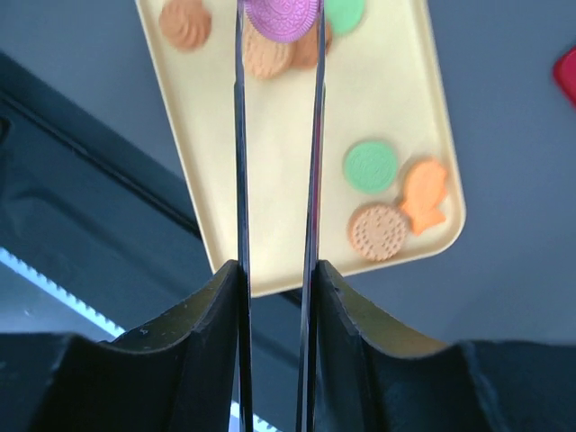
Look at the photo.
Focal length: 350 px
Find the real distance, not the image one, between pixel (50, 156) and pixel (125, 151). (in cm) around 6.8cm
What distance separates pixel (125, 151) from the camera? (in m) around 0.318m
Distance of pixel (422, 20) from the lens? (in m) around 0.276m
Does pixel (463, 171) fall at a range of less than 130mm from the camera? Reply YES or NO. NO
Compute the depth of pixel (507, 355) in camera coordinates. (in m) around 0.033m
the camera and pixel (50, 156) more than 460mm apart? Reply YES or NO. NO
